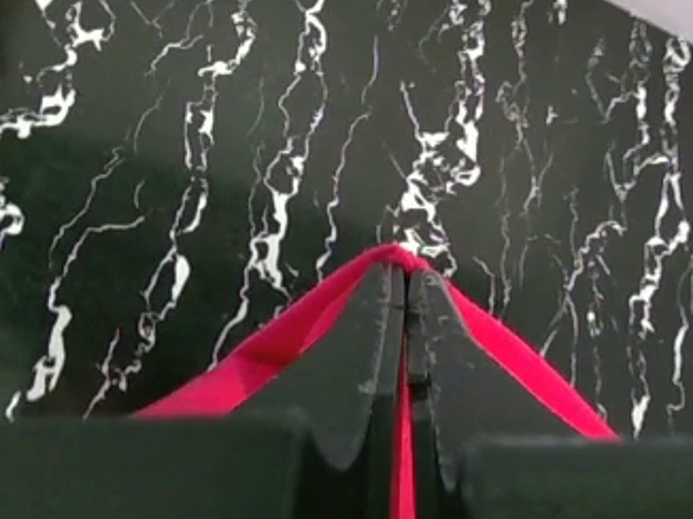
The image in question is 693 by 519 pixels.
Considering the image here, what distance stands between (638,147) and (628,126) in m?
0.020

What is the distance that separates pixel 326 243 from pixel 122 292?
0.440 feet

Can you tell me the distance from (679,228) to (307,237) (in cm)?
33.9

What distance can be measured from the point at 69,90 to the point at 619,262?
16.92 inches

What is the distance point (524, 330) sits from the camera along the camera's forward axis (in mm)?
613

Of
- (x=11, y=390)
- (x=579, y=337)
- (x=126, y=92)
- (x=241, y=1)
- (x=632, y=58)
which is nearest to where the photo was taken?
(x=11, y=390)

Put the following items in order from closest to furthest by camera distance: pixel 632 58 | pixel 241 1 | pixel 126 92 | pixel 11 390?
pixel 11 390
pixel 126 92
pixel 241 1
pixel 632 58

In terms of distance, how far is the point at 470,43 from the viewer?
2.072 ft

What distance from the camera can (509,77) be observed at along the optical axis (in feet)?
2.106

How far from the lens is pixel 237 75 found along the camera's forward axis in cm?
55.2

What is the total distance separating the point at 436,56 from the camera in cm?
61.7

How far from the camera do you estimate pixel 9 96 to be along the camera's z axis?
495 millimetres

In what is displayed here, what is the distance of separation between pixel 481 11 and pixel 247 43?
199 millimetres

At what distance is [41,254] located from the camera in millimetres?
491

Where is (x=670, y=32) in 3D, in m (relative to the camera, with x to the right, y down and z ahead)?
(0.298, -0.207, 0.723)

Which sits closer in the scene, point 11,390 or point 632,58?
point 11,390

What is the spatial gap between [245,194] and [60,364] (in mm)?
149

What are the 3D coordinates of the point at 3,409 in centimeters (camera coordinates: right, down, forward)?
(-18.4, 8.0, 47.4)

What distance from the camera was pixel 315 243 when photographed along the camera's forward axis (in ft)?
1.830

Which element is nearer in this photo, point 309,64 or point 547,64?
point 309,64

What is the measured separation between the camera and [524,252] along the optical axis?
62.4 centimetres

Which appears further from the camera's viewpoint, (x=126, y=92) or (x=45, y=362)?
(x=126, y=92)

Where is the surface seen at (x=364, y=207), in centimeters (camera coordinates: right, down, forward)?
(1.3, -3.7, 57.6)
